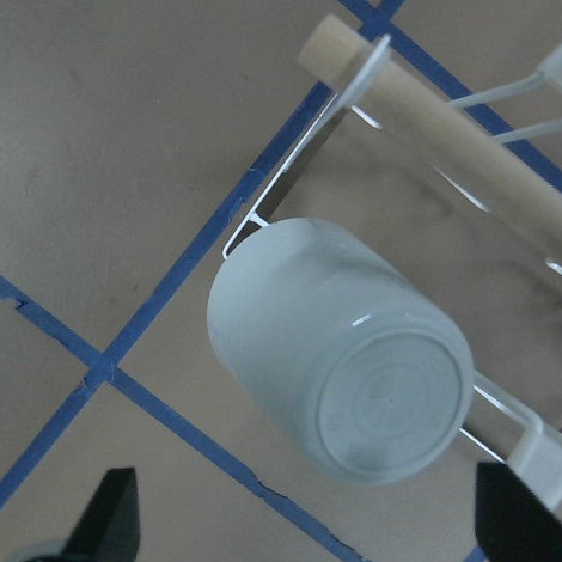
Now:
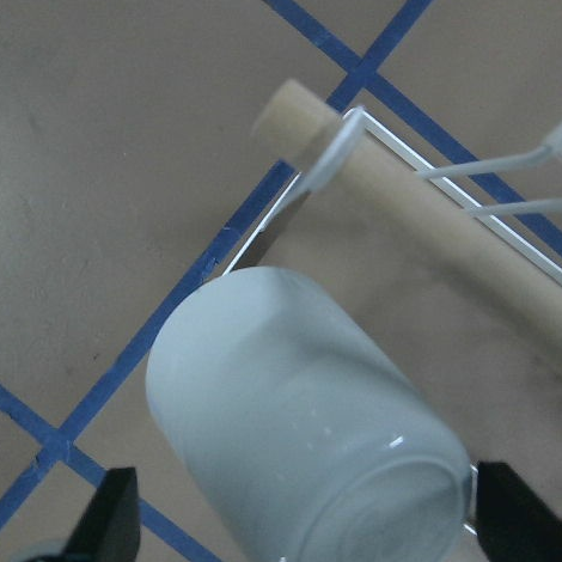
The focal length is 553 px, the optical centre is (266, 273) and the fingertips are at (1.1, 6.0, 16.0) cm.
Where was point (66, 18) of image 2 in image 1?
out of view
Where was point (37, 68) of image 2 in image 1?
[75, 21]
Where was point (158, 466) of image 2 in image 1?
[194, 386]
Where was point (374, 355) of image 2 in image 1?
[392, 271]
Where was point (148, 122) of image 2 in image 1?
[180, 71]
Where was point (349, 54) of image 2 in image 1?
[365, 4]
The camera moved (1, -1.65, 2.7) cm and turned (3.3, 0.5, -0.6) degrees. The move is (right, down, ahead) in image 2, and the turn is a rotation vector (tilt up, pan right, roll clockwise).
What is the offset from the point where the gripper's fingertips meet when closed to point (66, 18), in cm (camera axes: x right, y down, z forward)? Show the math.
In image 1: out of view, so can't triangulate
Estimated depth ≈ 26.8 cm
Right of the camera = (x − centre x) × depth / focal length = (66 − 266) × 26.8 / 553 = -9.7 cm
Down from the camera = (y − centre y) × depth / focal length = (18 − 273) × 26.8 / 553 = -12.4 cm
Offset = (right, down, depth) − fingertips = (-9.7, -12.4, 26.8) − (1.1, 6.0, 16.0) = (-10.8, -18.4, 10.8) cm
Would the fingertips close on that exact spot? no
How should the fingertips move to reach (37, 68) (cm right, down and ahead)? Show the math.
In image 1: (75, 21)
Lens distortion: small
Without the rotation = (75, 21) rotated by (-3.3, -0.5, 0.6) degrees = (77, 56)
Shift in x = 77 − 37 = 40 px
Pixels from centre = 77 − 266 = -189 px
Depth = (focal length × move right − pixels from centre × move ahead) / shift = (553 × 1 − (-189) × 2.7) / 40 = (553 − (-510.3)) / 40 = 1063.3 / 40 = 26.6 cm
Right of the camera = (x − centre x) × depth / focal length = (37 − 266) × 26.6 / 553 = -11.0 cm
Down from the camera = (y − centre y) × depth / focal length = (68 − 273) × 26.6 / 553 = -9.9 cm
Offset = (right, down, depth) − fingertips = (-11.0, -9.9, 26.6) − (1.1, 6.0, 16.0) = (-12.1, -15.9, 10.6) cm
Would the fingertips close on that exact spot? no
